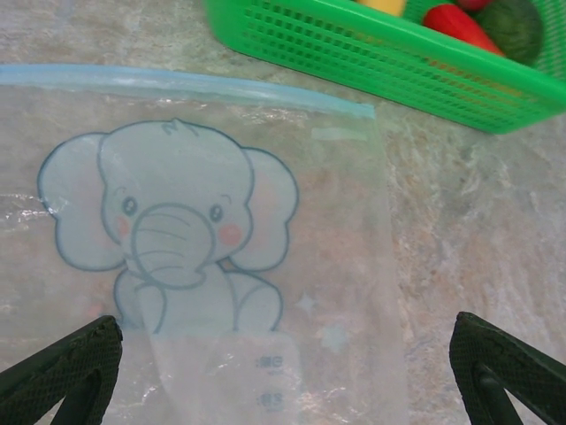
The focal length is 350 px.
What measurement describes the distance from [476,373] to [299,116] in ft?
0.780

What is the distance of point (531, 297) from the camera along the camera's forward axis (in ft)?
0.955

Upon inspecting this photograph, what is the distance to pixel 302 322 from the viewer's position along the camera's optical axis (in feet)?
0.781

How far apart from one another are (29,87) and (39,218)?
9.7 cm

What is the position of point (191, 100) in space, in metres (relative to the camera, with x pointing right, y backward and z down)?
(-0.070, -0.268, -0.088)

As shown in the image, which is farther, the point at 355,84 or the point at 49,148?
the point at 355,84

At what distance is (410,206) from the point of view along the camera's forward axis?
0.288 meters

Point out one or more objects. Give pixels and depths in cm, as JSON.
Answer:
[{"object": "zip-top bag", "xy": [204, 266], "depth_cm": 23.3}]

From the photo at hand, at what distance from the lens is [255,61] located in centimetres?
29.3

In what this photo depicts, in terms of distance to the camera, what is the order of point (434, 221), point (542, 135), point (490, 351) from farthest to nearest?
point (542, 135) > point (434, 221) > point (490, 351)

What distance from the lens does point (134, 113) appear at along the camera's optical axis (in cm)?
25.3

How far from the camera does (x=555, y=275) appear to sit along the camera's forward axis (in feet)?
0.999

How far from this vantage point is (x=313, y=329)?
238mm

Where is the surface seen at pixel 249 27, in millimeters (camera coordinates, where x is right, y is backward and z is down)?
(-24, -261, -141)

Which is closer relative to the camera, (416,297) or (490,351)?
(490,351)

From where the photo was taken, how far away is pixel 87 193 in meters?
0.229

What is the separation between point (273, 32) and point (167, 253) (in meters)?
0.179

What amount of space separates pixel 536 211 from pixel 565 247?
0.136 ft
